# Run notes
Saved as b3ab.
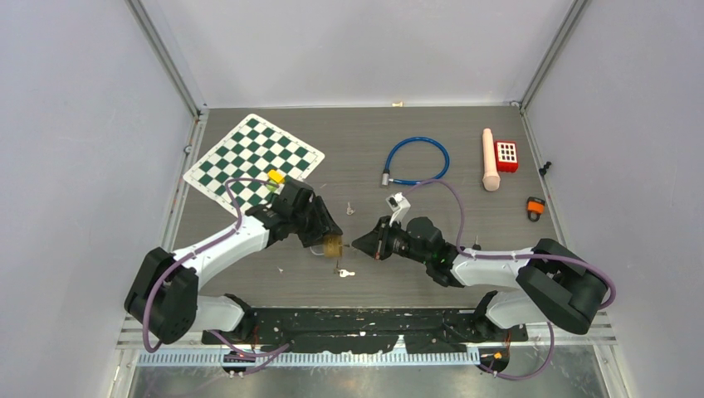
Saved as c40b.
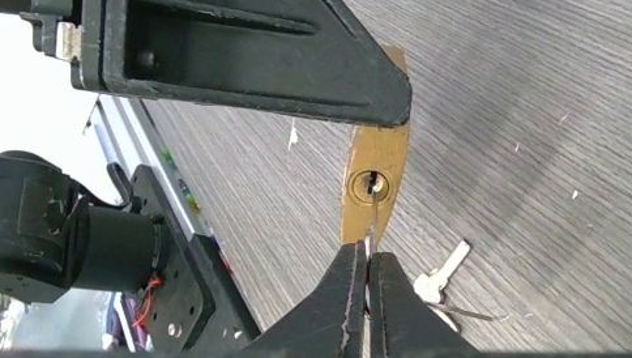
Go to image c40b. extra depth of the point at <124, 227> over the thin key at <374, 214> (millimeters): 250
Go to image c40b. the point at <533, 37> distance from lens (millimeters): 239
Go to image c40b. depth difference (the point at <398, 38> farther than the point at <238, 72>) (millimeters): 149
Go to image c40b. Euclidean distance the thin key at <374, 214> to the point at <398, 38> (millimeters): 153
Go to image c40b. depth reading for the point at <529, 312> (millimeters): 210
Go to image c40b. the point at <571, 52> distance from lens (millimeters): 222
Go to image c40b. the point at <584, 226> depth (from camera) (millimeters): 200
